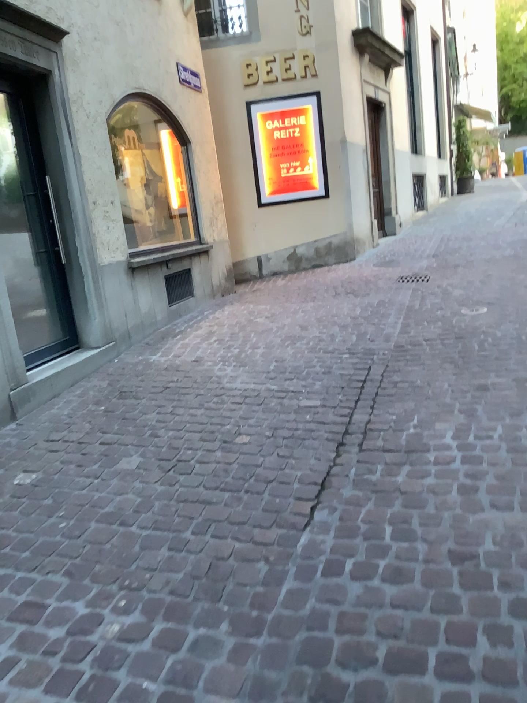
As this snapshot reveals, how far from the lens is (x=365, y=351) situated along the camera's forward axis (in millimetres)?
4242

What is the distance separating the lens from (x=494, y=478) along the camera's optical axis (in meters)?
2.33

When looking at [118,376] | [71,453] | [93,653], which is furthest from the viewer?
[118,376]

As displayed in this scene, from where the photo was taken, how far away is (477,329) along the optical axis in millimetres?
4332

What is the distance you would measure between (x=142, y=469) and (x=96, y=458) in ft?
0.95

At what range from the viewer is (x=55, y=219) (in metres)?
4.15

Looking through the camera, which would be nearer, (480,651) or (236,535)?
(480,651)

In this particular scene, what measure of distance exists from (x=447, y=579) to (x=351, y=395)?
170cm

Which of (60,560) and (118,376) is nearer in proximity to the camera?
(60,560)

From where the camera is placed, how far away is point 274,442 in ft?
9.51

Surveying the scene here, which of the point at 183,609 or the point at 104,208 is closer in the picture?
the point at 183,609

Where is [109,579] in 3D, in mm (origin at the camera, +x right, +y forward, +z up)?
(-510, 1955, -788)

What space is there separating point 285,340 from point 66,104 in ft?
7.76

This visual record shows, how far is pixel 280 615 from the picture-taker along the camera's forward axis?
1.76 m

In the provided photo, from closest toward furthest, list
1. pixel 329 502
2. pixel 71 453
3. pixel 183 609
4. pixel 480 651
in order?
1. pixel 480 651
2. pixel 183 609
3. pixel 329 502
4. pixel 71 453

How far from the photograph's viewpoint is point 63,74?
4148 millimetres

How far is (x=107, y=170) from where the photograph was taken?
15.3 feet

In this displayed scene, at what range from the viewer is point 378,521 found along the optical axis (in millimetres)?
2158

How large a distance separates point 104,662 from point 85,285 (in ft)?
10.4

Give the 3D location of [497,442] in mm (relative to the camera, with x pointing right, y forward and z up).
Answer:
(1048, 2613, -439)

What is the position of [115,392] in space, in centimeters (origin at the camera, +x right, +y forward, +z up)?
(-94, 373, -31)

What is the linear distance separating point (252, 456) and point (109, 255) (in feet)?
8.39

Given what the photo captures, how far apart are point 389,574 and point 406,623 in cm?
22
